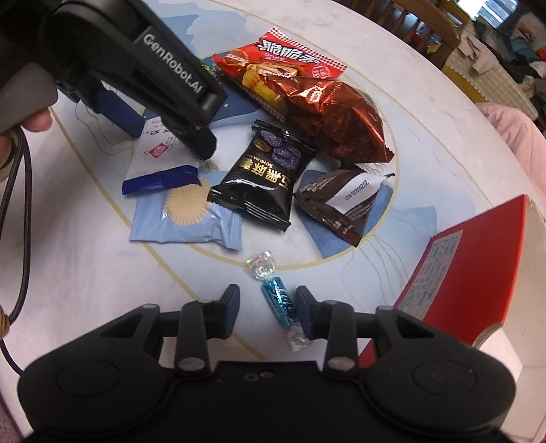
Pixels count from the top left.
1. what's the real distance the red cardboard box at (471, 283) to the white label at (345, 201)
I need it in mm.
About 100 mm
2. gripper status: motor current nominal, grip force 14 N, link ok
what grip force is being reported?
14 N
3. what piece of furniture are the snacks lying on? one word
table
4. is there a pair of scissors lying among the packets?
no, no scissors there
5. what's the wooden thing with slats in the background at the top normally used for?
sitting on
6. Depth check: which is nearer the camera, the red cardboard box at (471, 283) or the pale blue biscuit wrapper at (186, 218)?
The red cardboard box
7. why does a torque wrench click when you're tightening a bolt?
It clicks to tell you the set torque has been reached.
